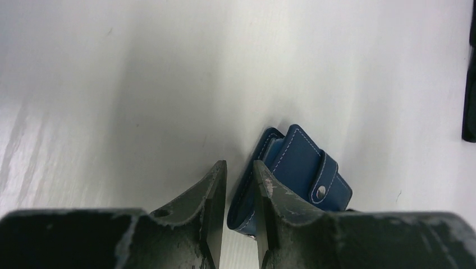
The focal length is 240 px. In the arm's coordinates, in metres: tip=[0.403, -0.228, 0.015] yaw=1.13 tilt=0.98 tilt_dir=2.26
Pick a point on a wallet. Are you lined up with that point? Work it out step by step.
Wallet: at (301, 165)
Where the gripper would land if it went straight down: (231, 163)
Gap right in the image ≈ 0.044 m
Gap up in the image ≈ -0.004 m
Image right, in the arm's axes = (cos(yaw), sin(yaw)) = (cos(1.13), sin(1.13)) = (0.427, 0.904)
Image up, in the arm's axes = (-sin(yaw), cos(yaw)) = (-0.904, 0.427)
Move = gap right · image right + gap up · image up = 0.044 · (0.427, 0.904) + (-0.004) · (-0.904, 0.427) = (0.022, 0.038) m
Goal = tip + move = (0.403, -0.228) + (0.022, 0.038) = (0.425, -0.190) m
Length of the move = √(0.022² + 0.038²) = 0.044 m
Lined up (within 0.02 m)? 0.044 ≥ 0.02, so no
